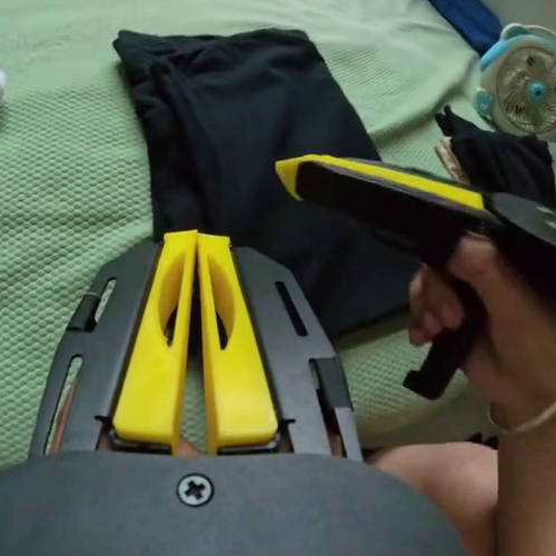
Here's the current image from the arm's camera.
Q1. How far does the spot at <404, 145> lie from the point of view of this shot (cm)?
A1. 43.5 cm.

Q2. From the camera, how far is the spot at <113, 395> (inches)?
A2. 2.5 in.

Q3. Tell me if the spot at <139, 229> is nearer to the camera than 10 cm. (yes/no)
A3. No.

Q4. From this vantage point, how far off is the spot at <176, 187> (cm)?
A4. 26.3 cm.

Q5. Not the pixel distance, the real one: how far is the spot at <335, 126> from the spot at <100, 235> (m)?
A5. 0.293 m.

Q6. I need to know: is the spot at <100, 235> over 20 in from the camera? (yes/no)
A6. No.

